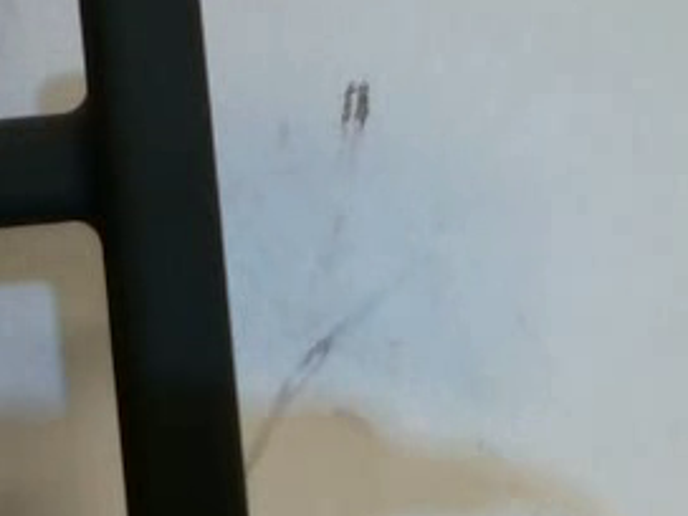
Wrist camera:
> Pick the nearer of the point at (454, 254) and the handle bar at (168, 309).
That's the handle bar at (168, 309).
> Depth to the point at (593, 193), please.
Roughly 26.5 centimetres from the viewpoint.
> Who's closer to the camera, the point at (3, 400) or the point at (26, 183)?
It looks like the point at (26, 183) is nearer.
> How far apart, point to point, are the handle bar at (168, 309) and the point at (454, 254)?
About 8.9 centimetres.
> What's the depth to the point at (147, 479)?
The depth is 17.9 centimetres.
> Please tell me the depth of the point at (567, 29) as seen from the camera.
26.6 centimetres from the camera.
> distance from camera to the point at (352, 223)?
Its depth is about 25.9 centimetres.
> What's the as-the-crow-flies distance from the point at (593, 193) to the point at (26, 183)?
Close to 11.2 centimetres.
